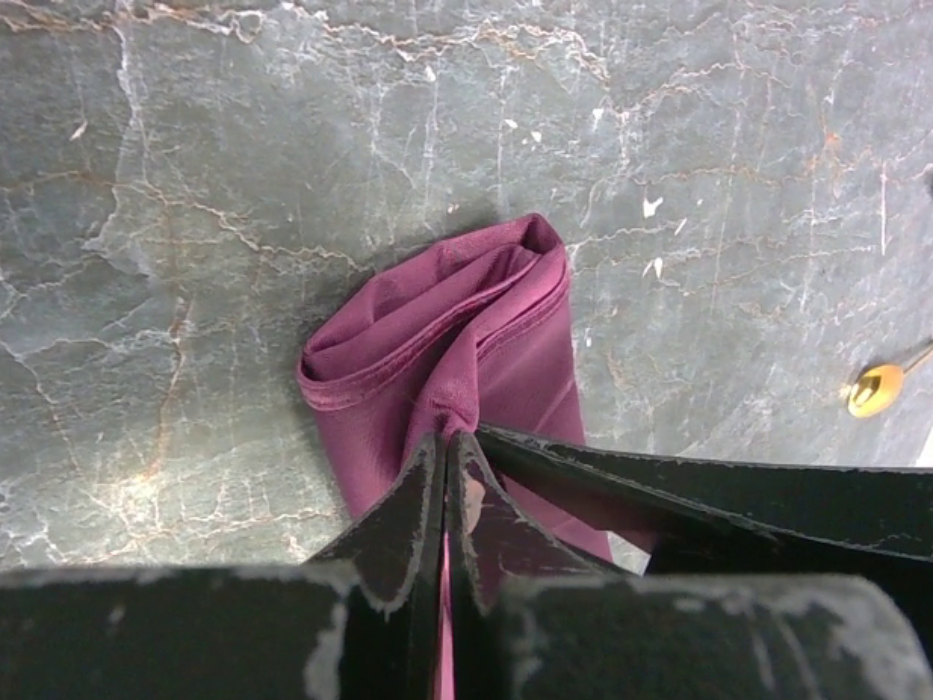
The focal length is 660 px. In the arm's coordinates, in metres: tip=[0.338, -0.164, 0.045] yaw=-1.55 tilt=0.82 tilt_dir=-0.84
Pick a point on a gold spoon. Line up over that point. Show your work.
Gold spoon: at (874, 392)
Going straight down, the gripper lands at: (393, 414)
Offset right in the picture: about 0.413 m
Offset up in the picture: about -0.120 m, after correcting for the viewing angle (in raw pixels, the point is above the landing spot)
Picture right, in the arm's axes = (cos(yaw), sin(yaw)) = (cos(-1.55), sin(-1.55)) = (0.021, -1.000)
Picture up, in the arm's axes = (-sin(yaw), cos(yaw)) = (1.000, 0.021)
Move = offset right * picture right + offset up * picture up = 0.413 * (0.021, -1.000) + (-0.120) * (1.000, 0.021) = (-0.111, -0.416) m
Goal = tip + move = (0.338, -0.164) + (-0.111, -0.416) = (0.227, -0.580) m
Distance to move = sqrt((-0.111)^2 + (-0.416)^2) = 0.431 m
Lined up to begin with (within 0.02 m)? 0.431 >= 0.02, so no
